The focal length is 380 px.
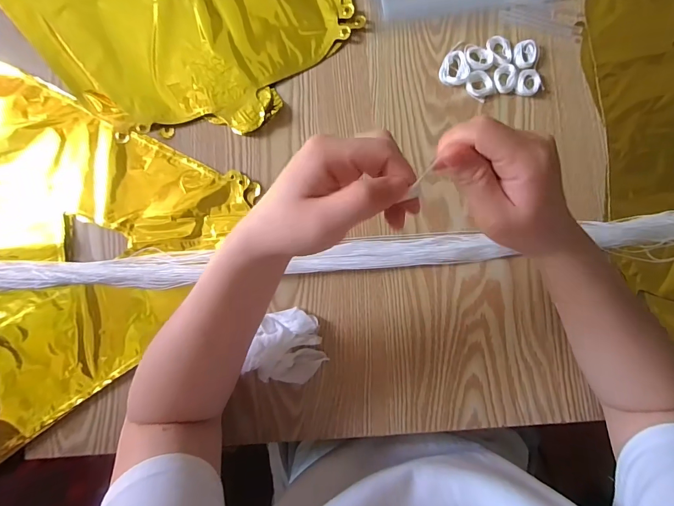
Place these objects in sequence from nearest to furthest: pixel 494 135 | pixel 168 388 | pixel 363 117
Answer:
pixel 494 135 < pixel 168 388 < pixel 363 117

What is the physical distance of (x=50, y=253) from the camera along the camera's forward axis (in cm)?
43.1

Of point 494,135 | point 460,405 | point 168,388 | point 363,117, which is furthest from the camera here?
point 363,117

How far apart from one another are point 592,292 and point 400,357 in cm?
18.9

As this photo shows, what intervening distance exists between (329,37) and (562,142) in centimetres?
27.4

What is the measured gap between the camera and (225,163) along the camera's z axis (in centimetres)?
41.8

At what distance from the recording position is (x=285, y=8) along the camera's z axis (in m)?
0.422

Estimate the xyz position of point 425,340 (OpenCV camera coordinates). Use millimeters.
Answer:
(91, 89, 378)

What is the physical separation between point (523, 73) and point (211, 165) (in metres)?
0.346

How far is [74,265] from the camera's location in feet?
1.340

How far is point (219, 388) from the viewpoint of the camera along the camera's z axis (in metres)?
0.335

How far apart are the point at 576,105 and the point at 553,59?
56mm

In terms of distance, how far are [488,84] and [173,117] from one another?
0.338 m

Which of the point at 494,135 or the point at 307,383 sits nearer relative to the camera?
the point at 494,135

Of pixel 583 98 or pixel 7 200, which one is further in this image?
pixel 7 200

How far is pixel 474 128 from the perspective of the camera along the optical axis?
19.6cm

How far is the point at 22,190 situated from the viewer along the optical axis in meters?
0.434

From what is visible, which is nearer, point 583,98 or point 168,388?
point 168,388

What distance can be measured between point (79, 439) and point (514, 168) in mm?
467

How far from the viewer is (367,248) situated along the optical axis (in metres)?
0.384

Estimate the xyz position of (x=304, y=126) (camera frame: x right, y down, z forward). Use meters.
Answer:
(-0.032, -0.135, 0.413)

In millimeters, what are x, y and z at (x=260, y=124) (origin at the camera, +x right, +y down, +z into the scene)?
(-78, -136, 411)

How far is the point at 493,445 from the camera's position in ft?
1.485
